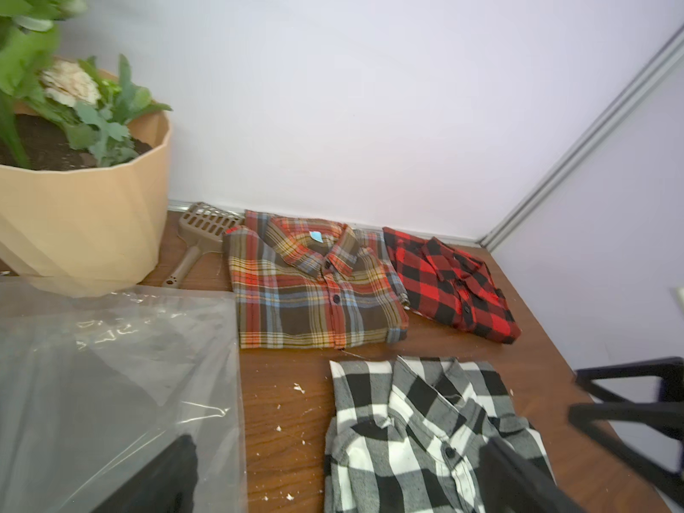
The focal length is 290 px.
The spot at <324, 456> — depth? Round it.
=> 33 cm
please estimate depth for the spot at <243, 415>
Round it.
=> 32 cm
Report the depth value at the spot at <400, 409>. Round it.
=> 39 cm
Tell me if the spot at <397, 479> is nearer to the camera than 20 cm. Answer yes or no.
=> No
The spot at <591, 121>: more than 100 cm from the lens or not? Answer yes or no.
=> No
